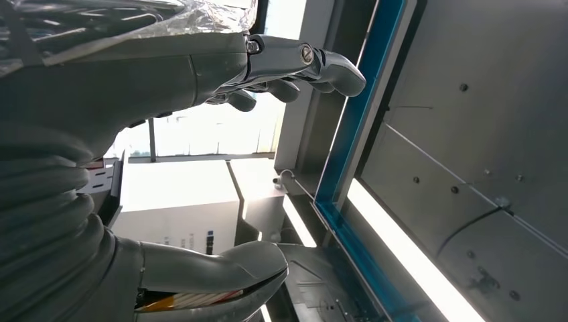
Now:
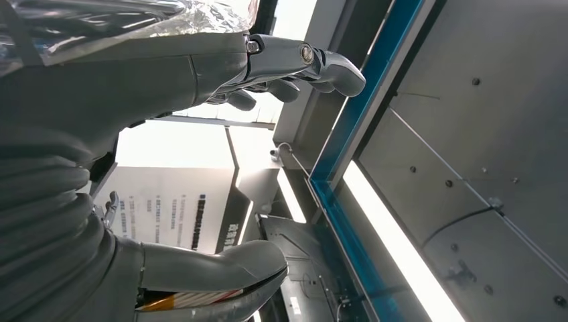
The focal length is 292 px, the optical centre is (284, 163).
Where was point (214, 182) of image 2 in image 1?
[220, 217]
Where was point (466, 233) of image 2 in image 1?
[480, 238]
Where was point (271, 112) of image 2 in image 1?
[269, 142]
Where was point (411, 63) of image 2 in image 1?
[398, 78]
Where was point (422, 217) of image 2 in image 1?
[433, 227]
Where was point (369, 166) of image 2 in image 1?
[372, 182]
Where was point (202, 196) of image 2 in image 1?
[210, 233]
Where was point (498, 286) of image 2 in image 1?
[524, 289]
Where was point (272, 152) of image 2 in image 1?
[275, 180]
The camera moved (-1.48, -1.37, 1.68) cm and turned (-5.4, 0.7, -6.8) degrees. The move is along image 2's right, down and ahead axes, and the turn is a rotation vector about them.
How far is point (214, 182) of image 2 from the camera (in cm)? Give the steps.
In image 1: (220, 217)
Lens distortion: small
With the camera's turn undone = (220, 217) rotated by (5.4, -0.7, 6.8) degrees = (213, 181)
Parallax in x = 213 - 214 = -1 px, too small to triangulate
Depth by eye ≈ 314.8 cm
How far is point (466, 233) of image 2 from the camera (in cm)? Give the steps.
In image 1: (480, 238)
Lens distortion: small
With the camera's turn undone = (480, 238) rotated by (5.4, -0.7, 6.8) degrees = (462, 230)
Parallax in x = 462 - 466 = -4 px, too small to triangulate
Depth by eye ≈ 200.1 cm
